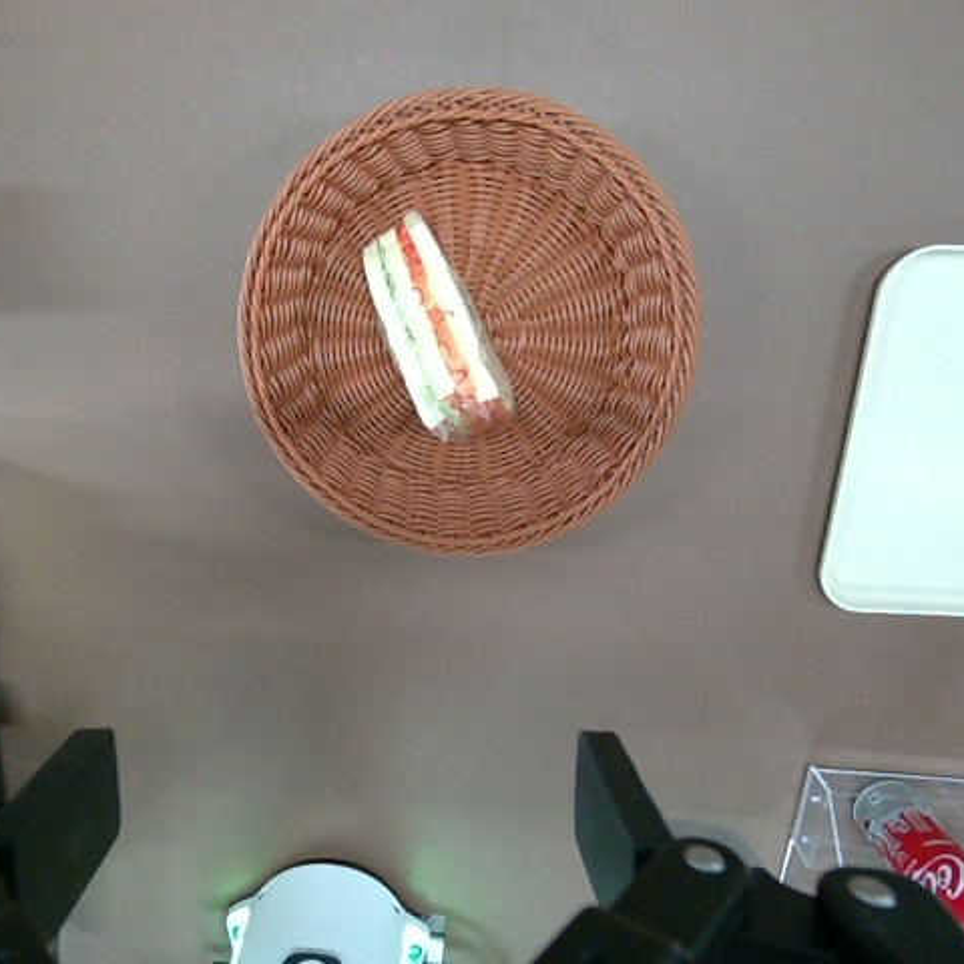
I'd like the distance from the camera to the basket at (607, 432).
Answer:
About 53.7 centimeters from the camera.
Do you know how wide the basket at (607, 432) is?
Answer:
The basket at (607, 432): about 29.1 centimeters.
